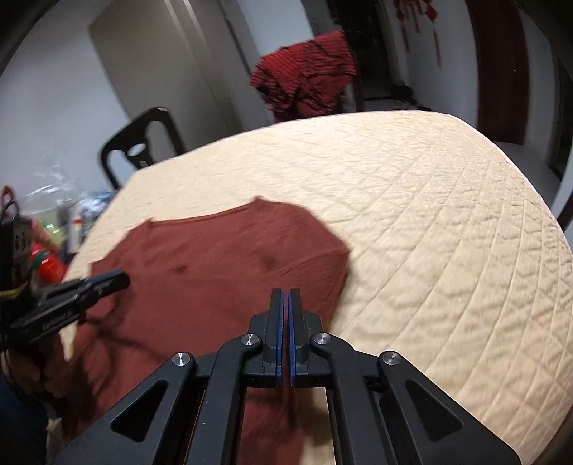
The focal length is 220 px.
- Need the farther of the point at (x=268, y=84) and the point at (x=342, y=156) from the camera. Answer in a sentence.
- The point at (x=268, y=84) is farther.
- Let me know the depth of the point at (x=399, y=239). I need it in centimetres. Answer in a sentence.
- The point at (x=399, y=239) sits about 16.6cm away.
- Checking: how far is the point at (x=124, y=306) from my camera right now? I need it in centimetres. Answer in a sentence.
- The depth is 19.1cm.
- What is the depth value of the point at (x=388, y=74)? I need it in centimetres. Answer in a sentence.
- The point at (x=388, y=74) sits about 221.6cm away.
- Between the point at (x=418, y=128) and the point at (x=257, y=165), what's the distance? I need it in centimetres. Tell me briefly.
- approx 27.4cm
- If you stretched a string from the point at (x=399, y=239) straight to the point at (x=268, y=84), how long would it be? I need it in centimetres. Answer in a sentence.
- My estimate is 92.5cm.
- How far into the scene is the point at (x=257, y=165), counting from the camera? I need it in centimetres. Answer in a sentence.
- I'd estimate 32.3cm.
